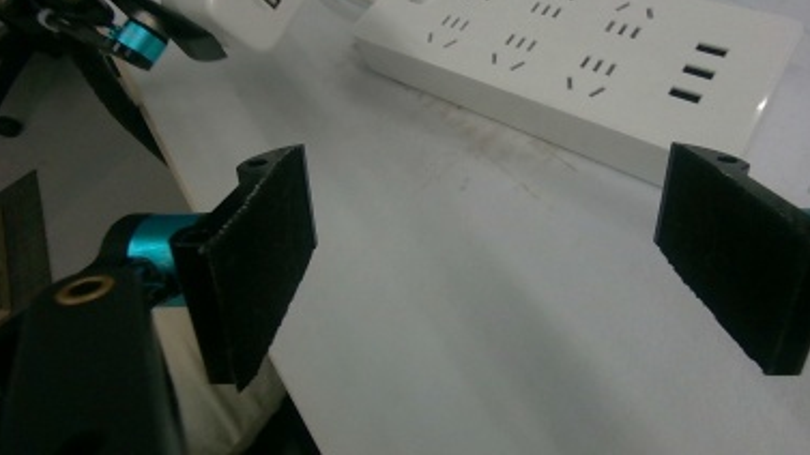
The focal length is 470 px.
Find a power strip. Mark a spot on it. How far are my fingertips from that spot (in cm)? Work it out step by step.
Where the fingertips would meet: at (485, 224), depth ≈ 11.2 cm
Power strip: at (622, 69), depth ≈ 21.1 cm
Forward = object depth - fingertip depth = 21.1 - 11.2 = 9.9 cm
Right of the fingertips ≈ 7.0 cm
Down from the fingertips ≈ -6.4 cm
Straight-line distance = √(forward² + right² + down²) = √(9.9² + 7.0² + (-6.4)²) = 13.7 cm
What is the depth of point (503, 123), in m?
0.249
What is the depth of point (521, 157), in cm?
23.6
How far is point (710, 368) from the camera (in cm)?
17.0
